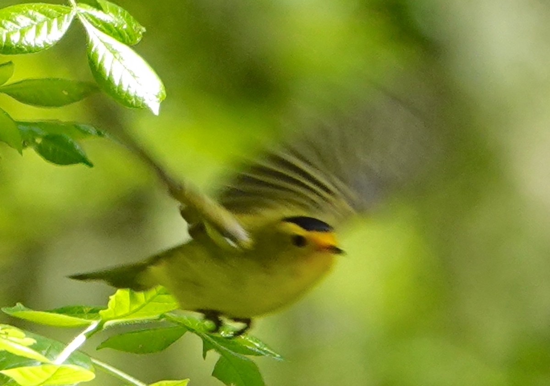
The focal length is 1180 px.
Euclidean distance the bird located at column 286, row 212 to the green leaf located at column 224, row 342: 72 millimetres
